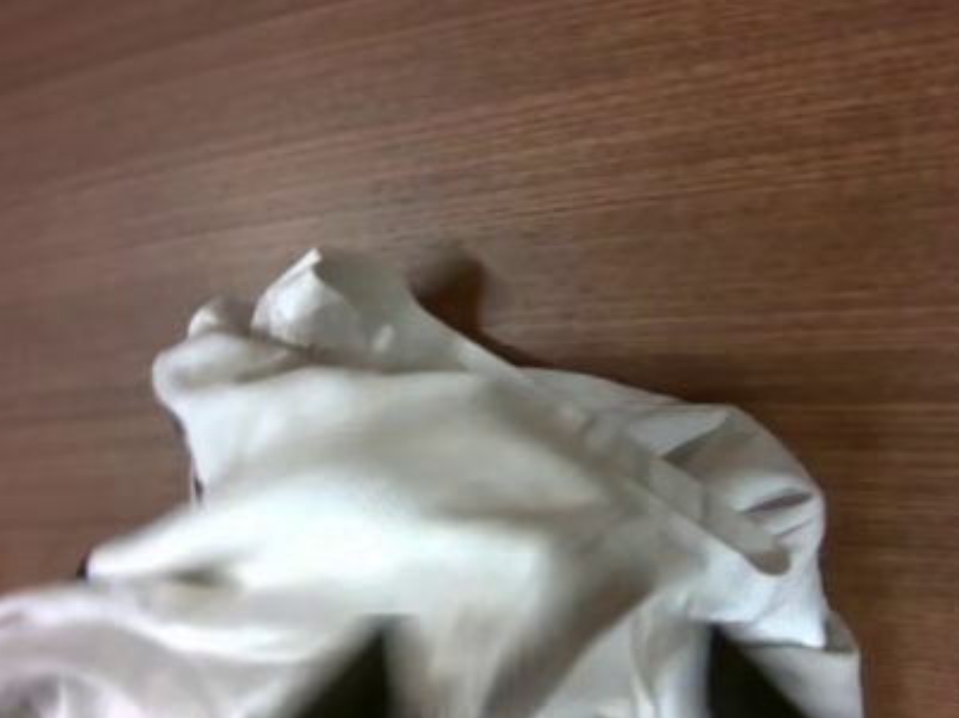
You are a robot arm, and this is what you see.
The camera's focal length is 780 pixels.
<question>distance from fingertips to the white garment located at 554,514? No need to be exact. Don't use digits.</question>
<answer>Nine centimetres</answer>
